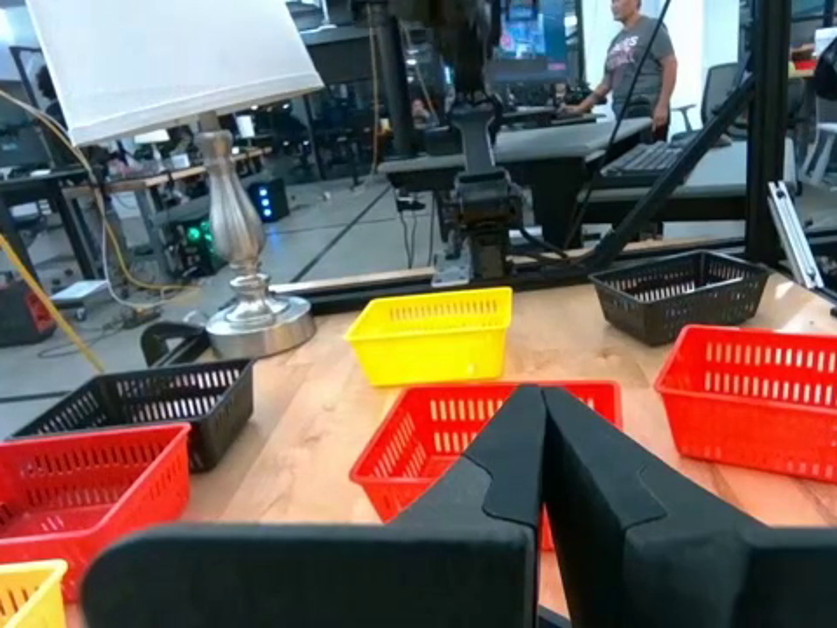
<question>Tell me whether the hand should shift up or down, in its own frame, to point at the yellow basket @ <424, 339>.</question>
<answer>down</answer>
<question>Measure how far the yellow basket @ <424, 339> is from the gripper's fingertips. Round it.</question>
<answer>0.40 m</answer>
